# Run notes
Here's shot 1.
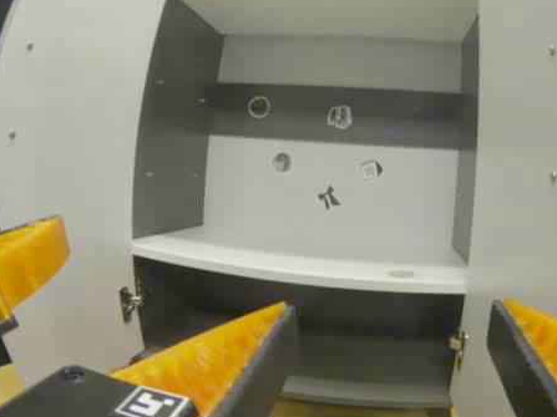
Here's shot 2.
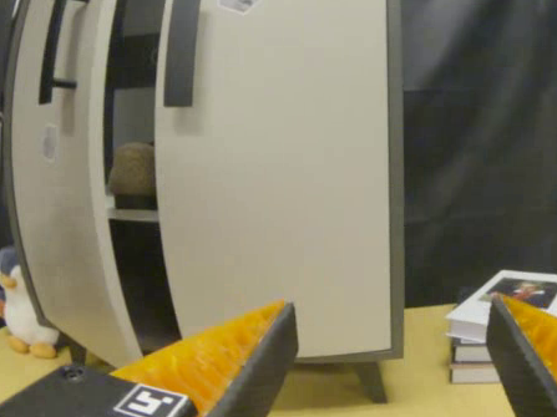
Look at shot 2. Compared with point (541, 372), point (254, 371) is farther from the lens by 3.0 cm.
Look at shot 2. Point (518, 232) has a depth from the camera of 82.2 cm.
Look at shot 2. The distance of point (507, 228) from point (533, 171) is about 16.8 cm.
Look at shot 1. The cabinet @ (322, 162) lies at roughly 74.8 cm from the camera.
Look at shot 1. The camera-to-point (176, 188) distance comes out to 69.9 cm.
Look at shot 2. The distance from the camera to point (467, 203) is 82.7 cm.
